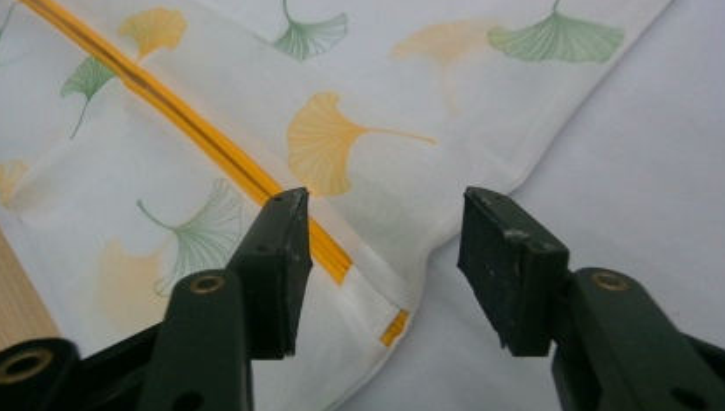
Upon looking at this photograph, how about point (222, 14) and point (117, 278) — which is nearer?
point (117, 278)

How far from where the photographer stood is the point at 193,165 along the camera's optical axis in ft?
0.614

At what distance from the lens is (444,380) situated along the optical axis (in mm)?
126

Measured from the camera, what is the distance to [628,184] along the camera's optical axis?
0.140 metres

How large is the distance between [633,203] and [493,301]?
0.292 feet

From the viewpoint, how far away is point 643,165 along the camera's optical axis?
14.2cm

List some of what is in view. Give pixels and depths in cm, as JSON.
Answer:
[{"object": "orange zipper", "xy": [247, 172], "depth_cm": 17.8}]

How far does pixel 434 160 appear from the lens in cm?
16.1

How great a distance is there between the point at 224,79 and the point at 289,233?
0.158m

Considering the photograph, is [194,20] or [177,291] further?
[194,20]

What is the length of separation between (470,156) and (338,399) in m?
0.106

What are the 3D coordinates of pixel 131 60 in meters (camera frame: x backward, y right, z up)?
(-0.222, -0.135, 0.085)

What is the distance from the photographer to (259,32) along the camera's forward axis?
8.77 inches

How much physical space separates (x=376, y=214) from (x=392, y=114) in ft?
0.165

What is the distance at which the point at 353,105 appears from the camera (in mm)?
183

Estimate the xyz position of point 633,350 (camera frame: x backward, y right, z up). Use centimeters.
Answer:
(-5.3, 3.8, -2.1)

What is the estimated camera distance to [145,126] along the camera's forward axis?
204 mm

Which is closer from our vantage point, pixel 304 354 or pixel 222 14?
pixel 304 354
